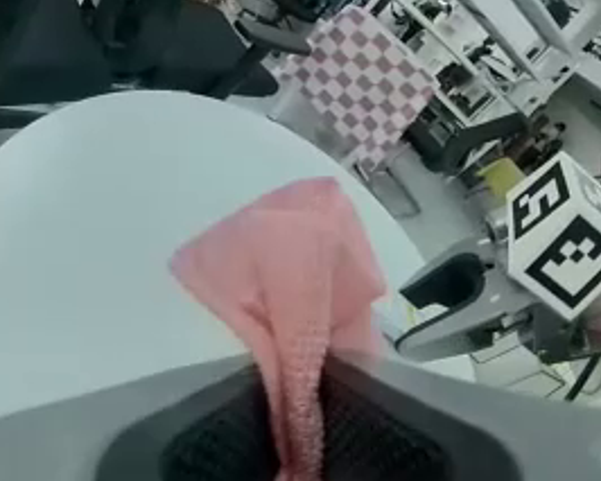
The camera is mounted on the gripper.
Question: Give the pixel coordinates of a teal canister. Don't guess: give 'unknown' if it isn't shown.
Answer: unknown

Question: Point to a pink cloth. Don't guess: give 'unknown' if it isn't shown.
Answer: (x=288, y=285)

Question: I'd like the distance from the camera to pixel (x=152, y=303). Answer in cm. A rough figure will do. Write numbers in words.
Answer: Twenty centimetres

